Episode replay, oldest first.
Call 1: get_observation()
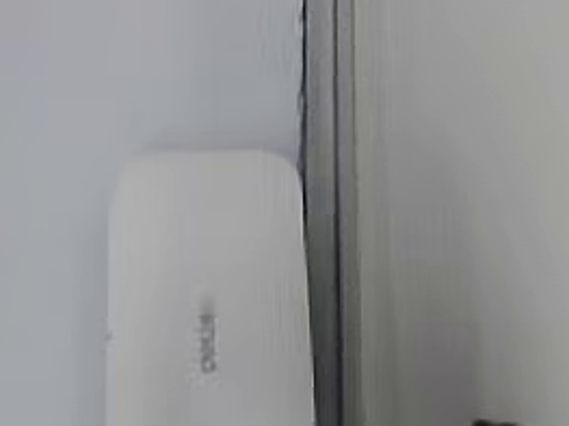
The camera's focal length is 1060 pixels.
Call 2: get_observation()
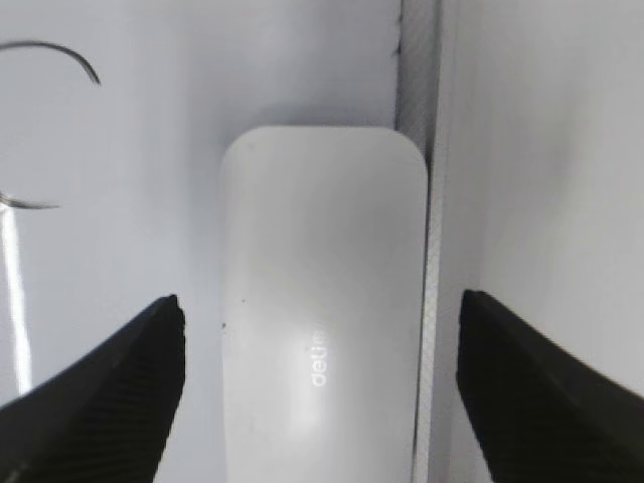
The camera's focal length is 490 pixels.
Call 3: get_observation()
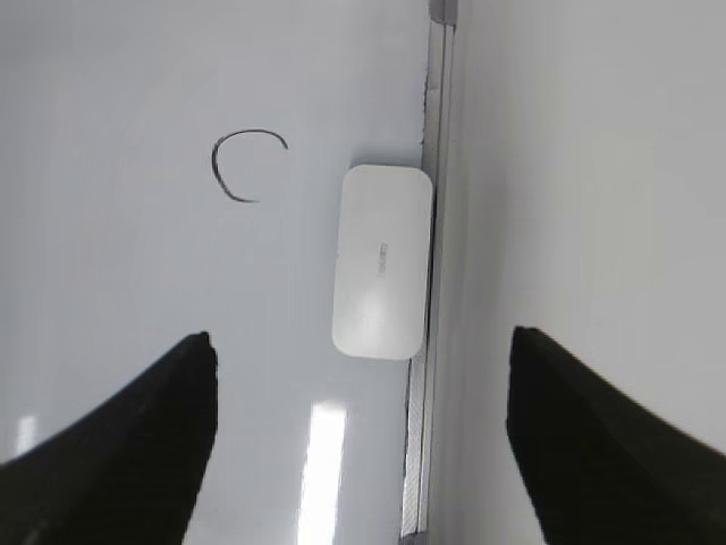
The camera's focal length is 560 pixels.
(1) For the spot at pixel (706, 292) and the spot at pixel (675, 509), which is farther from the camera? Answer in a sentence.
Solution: For the spot at pixel (706, 292) versus the spot at pixel (675, 509), the deeper object is the spot at pixel (706, 292).
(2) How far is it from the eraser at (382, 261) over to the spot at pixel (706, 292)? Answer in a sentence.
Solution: The segment joining the eraser at (382, 261) and the spot at pixel (706, 292) has a length of 22.8 centimeters.
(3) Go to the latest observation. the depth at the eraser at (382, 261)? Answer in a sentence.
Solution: As far as I can tell, the eraser at (382, 261) is 39.9 centimeters from the camera.
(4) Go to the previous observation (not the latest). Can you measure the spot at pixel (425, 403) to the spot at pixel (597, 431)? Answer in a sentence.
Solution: The estimated distance from the spot at pixel (597, 431) to the spot at pixel (425, 403) is 14.9 centimeters.
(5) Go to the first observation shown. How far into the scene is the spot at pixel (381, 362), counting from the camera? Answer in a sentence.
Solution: The camera is separated from the spot at pixel (381, 362) by 34.2 centimeters.
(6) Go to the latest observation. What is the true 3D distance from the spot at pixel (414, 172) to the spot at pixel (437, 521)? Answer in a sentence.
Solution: The spot at pixel (437, 521) lies at a distance from the spot at pixel (414, 172) of about 24.5 centimeters.
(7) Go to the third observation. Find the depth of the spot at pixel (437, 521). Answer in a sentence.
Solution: Along the camera's viewing axis, the spot at pixel (437, 521) is 39.0 centimeters out.
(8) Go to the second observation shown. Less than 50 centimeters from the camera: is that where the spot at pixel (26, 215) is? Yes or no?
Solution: Yes.
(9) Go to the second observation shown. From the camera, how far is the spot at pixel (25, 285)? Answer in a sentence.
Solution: The distance between the lens and the spot at pixel (25, 285) is 19.8 centimeters.
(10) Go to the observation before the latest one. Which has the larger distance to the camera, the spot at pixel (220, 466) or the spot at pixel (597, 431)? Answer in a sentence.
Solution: Comparing the spot at pixel (220, 466) with the spot at pixel (597, 431), the object at greater depth is the spot at pixel (220, 466).
